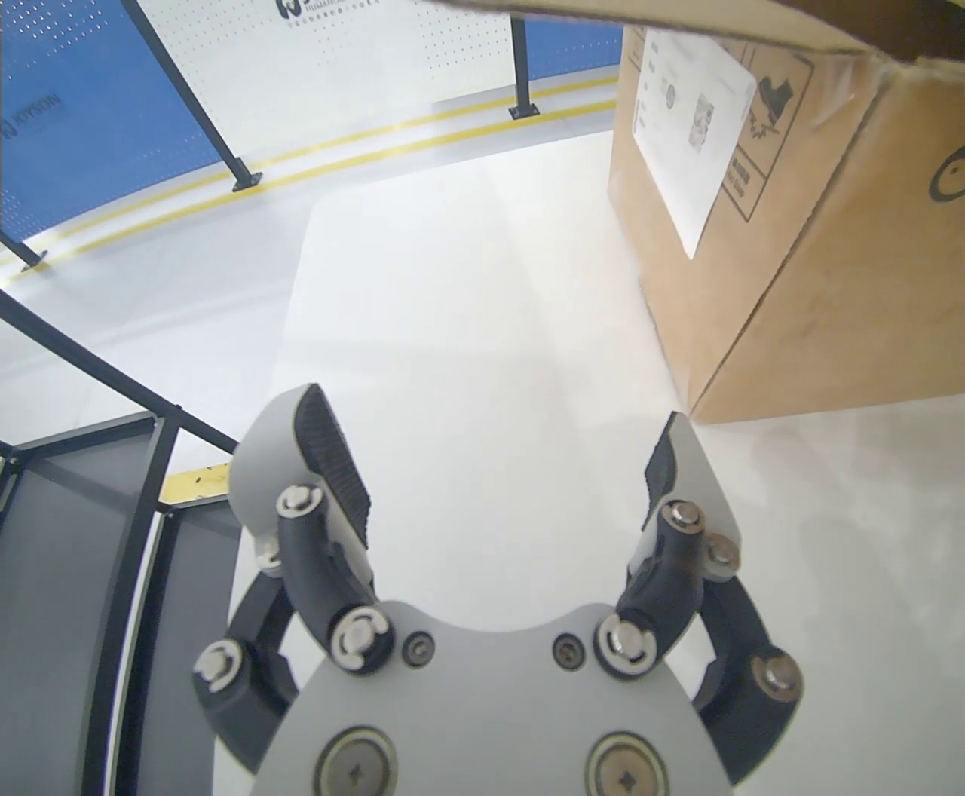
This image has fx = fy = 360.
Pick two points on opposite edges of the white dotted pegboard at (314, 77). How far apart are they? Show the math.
Actual size ≈ 174.3 cm
Endpoints: (185, 77), (513, 77)
Apparent size = 513 - 185 = 328 px
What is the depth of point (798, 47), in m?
0.065
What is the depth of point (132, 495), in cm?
47.1
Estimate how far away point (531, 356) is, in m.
0.241
